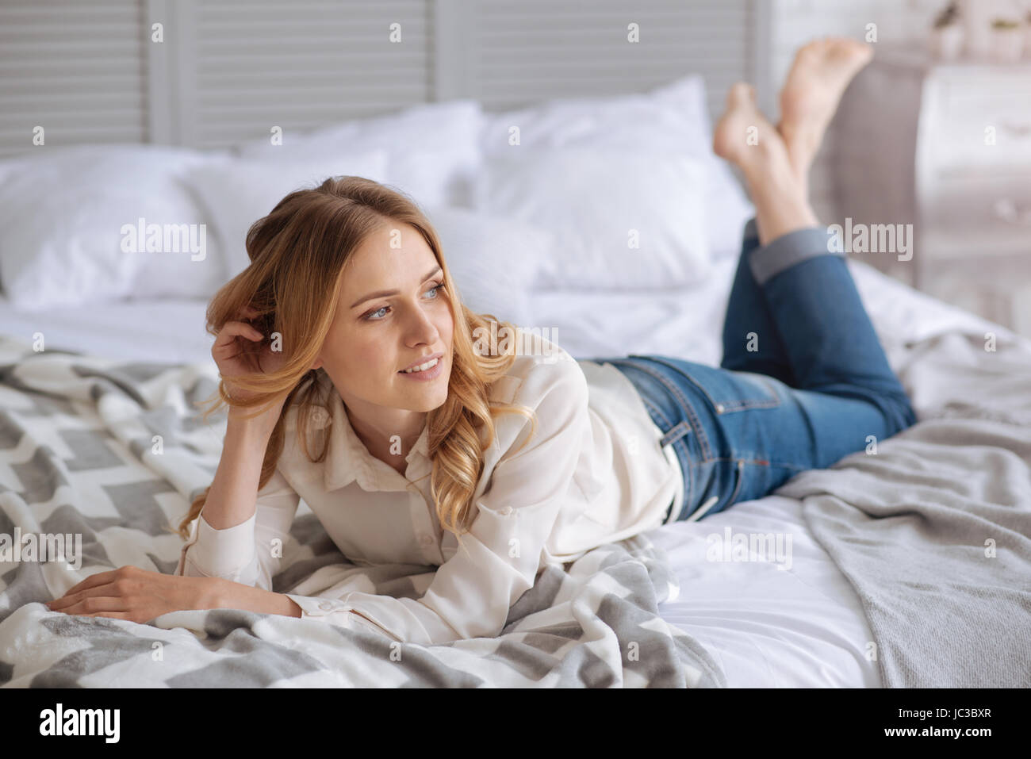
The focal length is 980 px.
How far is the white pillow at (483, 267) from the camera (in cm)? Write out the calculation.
Edges: (482, 213), (482, 314)
Actual size ~ 20.3 cm
Size in the image = 314 - 213 = 101 px
Distance from the camera = focal length * actual size / size in the image = 980 * 20.3 / 101 = 197.0 cm
